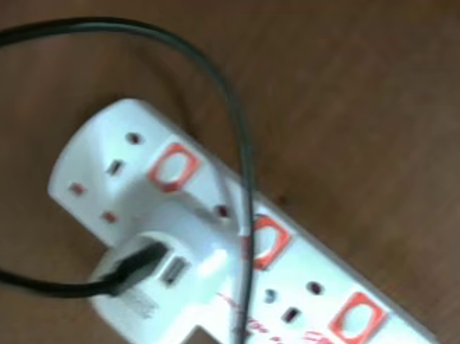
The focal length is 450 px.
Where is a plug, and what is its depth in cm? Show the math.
Location: (180, 237)
Edges: (126, 240), (203, 304)
Size in the image = sqrt((203 - 126)^2 + (304 - 240)^2) = 100 px
Real size ≈ 4.1 cm
Distance from the camera = focal length * real size / size in the image = 450 * 4.1 / 100 = 18.4 cm
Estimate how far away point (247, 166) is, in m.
0.222
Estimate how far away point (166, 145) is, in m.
0.213
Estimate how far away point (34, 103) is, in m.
0.259
